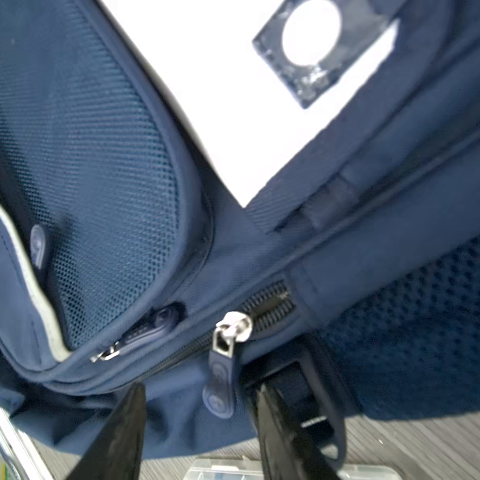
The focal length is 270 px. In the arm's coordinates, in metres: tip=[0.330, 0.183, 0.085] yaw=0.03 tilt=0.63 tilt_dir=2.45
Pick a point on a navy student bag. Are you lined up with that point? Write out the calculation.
Navy student bag: pixel (386, 291)
Going straight down, the gripper lands at: (212, 383)
Error right in the picture ≈ 0.055 m
Error up in the picture ≈ 0.036 m
Picture right, in the arm's axes = (cos(yaw), sin(yaw)) = (cos(0.03), sin(0.03)) = (1.000, 0.030)
Picture up, in the arm's axes = (-sin(yaw), cos(yaw)) = (-0.030, 1.000)
Move = error right × picture right + error up × picture up = 0.055 × (1.000, 0.030) + 0.036 × (-0.030, 1.000) = (0.054, 0.038) m
New position = tip + move = (0.330, 0.183) + (0.054, 0.038) = (0.384, 0.221) m
Length of the move = √(0.054² + 0.038²) = 0.066 m
Lined up (within 0.02 m)? 0.066 ≥ 0.02, so no
